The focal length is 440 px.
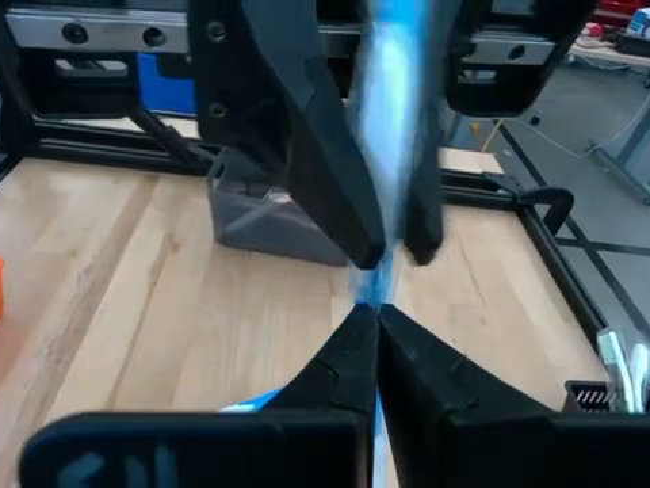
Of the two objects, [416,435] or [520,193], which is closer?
[416,435]

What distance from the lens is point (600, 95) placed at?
407.6 centimetres

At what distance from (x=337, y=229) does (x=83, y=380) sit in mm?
363

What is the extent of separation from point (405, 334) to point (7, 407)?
39.2 cm

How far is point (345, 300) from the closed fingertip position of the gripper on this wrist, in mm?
383

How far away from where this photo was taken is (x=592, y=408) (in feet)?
1.303

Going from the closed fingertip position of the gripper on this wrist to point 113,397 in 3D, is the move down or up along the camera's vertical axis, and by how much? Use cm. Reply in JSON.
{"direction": "down", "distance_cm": 11.0}

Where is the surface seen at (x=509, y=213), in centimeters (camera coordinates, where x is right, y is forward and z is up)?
(29.0, 67.9, 4.8)

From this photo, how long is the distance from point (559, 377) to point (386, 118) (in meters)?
0.445

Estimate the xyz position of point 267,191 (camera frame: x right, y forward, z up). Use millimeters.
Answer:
(-78, 599, 71)

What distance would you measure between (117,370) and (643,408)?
465mm

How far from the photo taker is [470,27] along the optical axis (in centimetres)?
14.7

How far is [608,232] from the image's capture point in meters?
2.298

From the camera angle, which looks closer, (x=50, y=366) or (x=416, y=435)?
(x=416, y=435)

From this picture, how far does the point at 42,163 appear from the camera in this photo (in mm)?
596

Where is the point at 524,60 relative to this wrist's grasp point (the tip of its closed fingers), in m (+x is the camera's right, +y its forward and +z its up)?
(0.061, 0.049, 0.086)

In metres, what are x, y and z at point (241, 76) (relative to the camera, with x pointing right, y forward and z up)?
(-0.023, 0.122, 0.047)

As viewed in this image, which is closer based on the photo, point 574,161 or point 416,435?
point 416,435

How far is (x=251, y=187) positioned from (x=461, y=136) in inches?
97.29

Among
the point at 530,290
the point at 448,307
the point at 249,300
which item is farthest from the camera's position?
the point at 530,290

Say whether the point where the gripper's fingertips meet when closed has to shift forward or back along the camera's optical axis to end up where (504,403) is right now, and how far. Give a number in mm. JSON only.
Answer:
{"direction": "back", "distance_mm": 51}

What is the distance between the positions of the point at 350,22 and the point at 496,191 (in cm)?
61.2

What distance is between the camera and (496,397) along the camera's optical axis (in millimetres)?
60

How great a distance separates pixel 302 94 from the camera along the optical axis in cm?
10.3

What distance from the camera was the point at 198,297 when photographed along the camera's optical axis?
0.460m

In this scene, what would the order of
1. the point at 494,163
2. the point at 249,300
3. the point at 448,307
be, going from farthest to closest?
the point at 494,163
the point at 448,307
the point at 249,300

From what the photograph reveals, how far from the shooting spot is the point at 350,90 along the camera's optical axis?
5.97 inches
